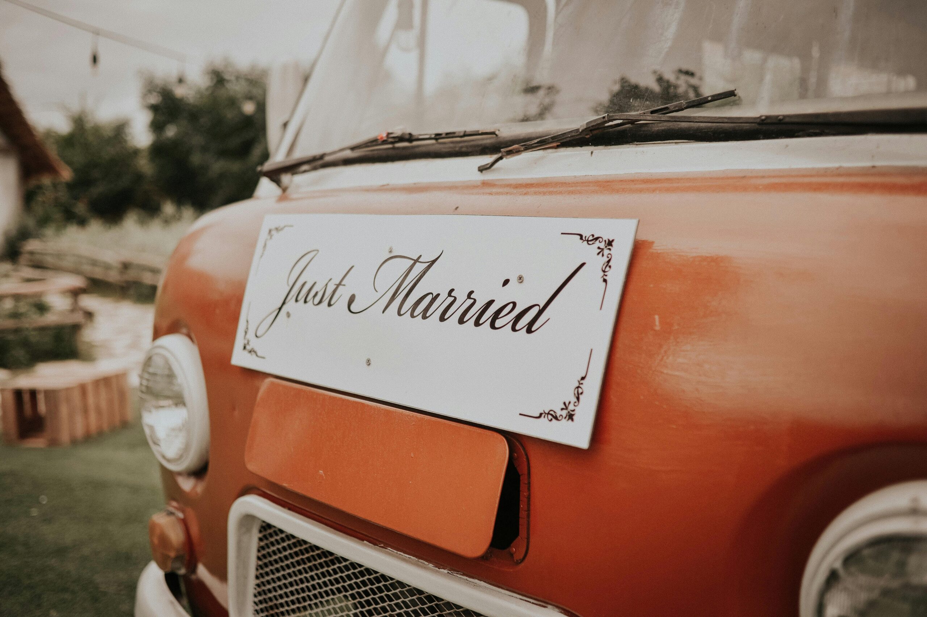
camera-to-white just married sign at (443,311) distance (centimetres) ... 103.6
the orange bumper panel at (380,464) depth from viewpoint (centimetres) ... 103.8
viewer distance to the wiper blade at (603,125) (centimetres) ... 107.1
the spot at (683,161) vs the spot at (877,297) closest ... spot at (877,297)
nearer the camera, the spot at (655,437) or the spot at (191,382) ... spot at (655,437)
